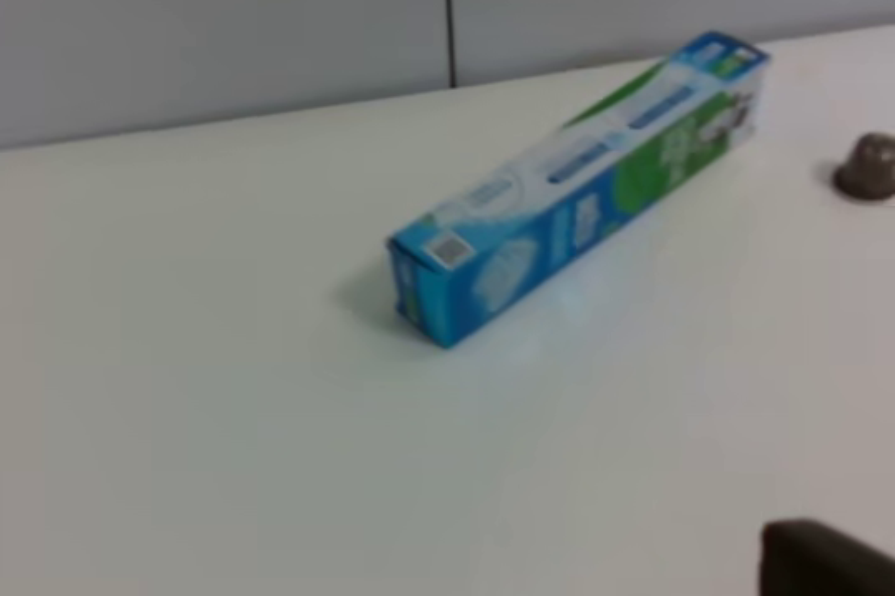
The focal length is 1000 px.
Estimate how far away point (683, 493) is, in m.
0.448
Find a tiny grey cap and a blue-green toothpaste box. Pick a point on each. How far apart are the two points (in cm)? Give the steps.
Tiny grey cap: at (870, 166), depth ≈ 54.8 cm
Blue-green toothpaste box: at (580, 181), depth ≈ 51.0 cm
Offset across the image ≈ 16.4 cm
Depth offset = 54.8 - 51.0 = 3.8 cm
Straight-line distance = √(offset across the image² + depth offset²) = √(16.4² + 3.8²) = 16.8 cm
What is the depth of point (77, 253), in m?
0.597
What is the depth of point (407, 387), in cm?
50.5
